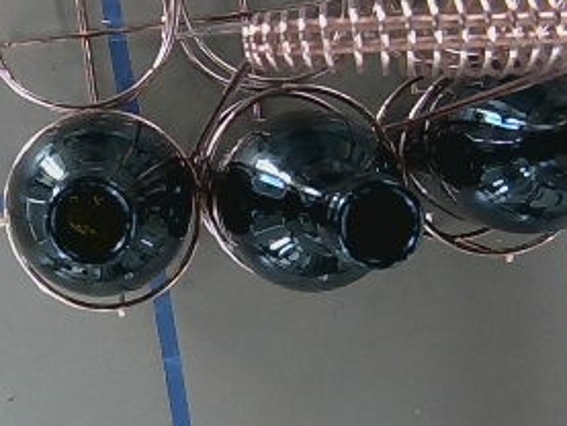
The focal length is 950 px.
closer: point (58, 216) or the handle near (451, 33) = the handle near (451, 33)
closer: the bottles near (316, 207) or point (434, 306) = the bottles near (316, 207)
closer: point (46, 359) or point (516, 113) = point (516, 113)
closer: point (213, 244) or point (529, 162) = point (529, 162)
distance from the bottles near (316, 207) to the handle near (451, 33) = 4.7in
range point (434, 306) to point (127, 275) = 9.7in
